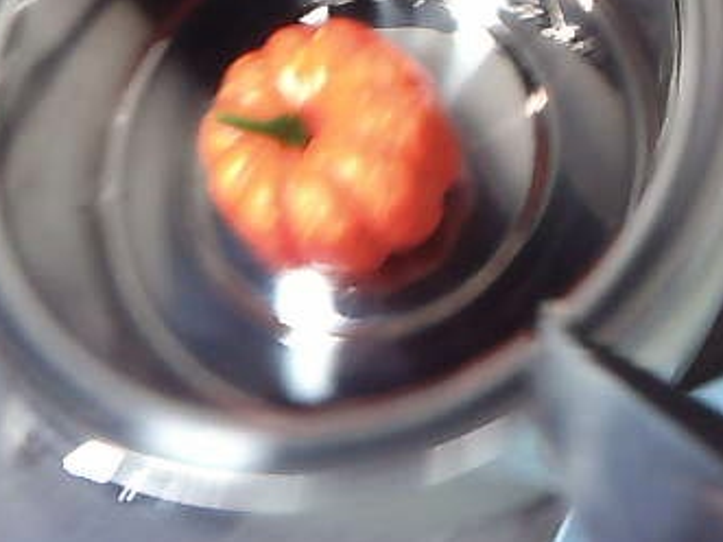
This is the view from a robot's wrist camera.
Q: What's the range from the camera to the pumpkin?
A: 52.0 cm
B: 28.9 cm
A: B
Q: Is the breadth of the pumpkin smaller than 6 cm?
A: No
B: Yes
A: A
